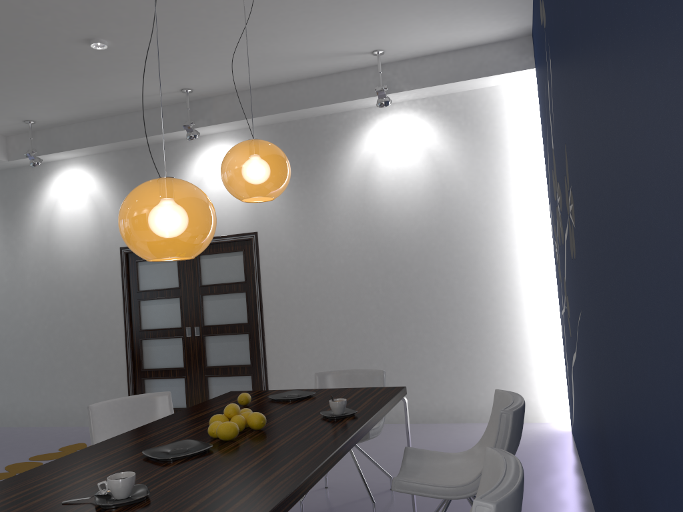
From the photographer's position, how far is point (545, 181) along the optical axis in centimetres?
551

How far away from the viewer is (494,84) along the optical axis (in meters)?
5.63

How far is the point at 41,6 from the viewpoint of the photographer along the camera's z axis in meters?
4.13

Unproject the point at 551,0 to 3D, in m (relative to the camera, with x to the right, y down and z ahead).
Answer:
(1.06, -1.29, 2.98)

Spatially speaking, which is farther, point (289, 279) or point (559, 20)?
point (289, 279)

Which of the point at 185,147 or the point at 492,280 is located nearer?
the point at 492,280

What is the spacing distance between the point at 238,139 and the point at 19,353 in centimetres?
386

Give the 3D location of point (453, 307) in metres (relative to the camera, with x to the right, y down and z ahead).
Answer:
(1.08, 0.50, 5.73)

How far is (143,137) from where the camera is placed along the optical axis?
6497 millimetres

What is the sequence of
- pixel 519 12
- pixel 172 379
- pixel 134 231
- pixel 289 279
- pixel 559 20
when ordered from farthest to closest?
pixel 172 379
pixel 289 279
pixel 519 12
pixel 559 20
pixel 134 231

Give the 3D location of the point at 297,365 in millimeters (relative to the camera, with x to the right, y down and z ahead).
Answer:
(-457, 1141, 6188)

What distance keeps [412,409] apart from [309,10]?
3747 mm

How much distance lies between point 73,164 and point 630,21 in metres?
7.09

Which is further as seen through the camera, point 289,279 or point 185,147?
point 185,147

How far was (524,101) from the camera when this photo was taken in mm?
5590

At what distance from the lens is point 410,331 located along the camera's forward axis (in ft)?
19.2

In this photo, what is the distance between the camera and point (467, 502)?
11.9ft

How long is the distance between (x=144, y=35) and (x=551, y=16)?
3159mm

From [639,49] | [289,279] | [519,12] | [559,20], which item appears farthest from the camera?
[289,279]

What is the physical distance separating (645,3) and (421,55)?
187 inches

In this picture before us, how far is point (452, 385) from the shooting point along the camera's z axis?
5706 mm

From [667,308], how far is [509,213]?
4.62m

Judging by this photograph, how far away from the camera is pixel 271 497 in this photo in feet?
5.60
